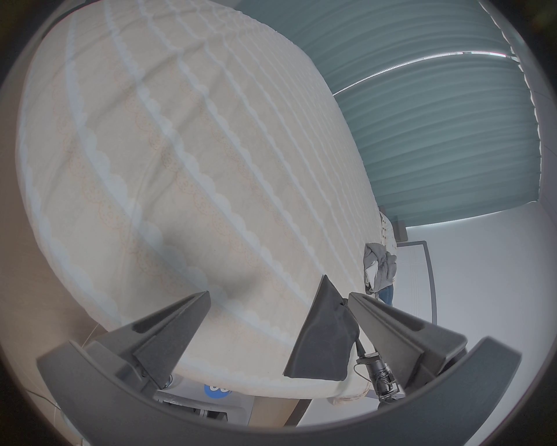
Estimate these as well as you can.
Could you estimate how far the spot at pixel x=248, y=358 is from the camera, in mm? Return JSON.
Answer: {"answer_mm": 149}
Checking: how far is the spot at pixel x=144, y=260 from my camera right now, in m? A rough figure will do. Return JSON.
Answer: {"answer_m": 0.10}
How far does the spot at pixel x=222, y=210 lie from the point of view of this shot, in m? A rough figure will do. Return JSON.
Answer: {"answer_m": 0.16}
